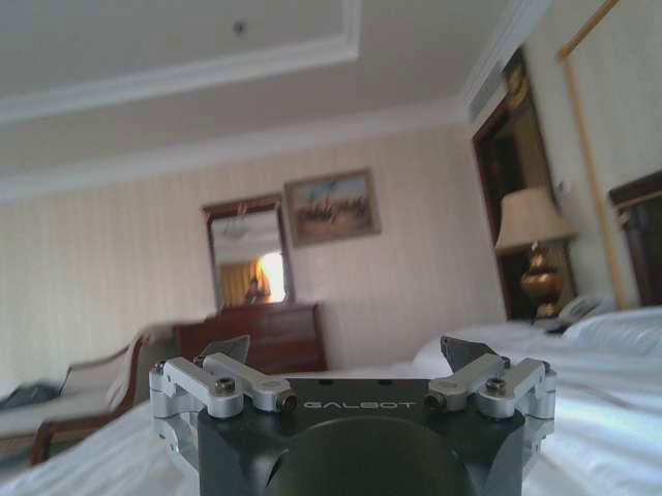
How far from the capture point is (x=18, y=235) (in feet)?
12.045

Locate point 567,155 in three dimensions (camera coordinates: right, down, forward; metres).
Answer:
(1.290, -0.510, 2.150)

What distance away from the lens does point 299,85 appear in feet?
9.575

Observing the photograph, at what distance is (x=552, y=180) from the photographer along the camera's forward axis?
2327 millimetres

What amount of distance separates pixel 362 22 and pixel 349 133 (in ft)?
4.158

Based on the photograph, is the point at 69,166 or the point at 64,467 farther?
the point at 69,166

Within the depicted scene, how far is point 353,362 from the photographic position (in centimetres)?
339.1

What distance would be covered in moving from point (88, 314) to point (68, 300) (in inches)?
8.99

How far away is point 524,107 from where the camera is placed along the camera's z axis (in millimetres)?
2467

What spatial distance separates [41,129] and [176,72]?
1149 millimetres

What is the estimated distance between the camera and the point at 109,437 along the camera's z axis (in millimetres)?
1119

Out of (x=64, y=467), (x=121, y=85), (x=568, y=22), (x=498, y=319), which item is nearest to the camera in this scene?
(x=64, y=467)

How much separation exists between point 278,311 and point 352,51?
1.890 meters

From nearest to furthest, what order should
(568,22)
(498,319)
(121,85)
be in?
(568,22) → (121,85) → (498,319)

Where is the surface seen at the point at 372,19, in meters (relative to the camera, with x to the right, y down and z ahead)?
(0.274, -1.360, 2.359)

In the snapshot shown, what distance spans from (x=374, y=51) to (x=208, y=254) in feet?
6.955

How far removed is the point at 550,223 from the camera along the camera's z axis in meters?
2.126

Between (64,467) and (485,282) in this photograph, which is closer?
(64,467)

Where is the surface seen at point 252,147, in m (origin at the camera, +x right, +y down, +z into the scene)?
(-0.654, -0.927, 3.622)

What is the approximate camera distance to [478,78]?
10.231 feet

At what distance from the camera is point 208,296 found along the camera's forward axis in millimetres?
3529

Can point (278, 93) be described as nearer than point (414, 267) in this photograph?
Yes

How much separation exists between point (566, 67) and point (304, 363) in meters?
2.426
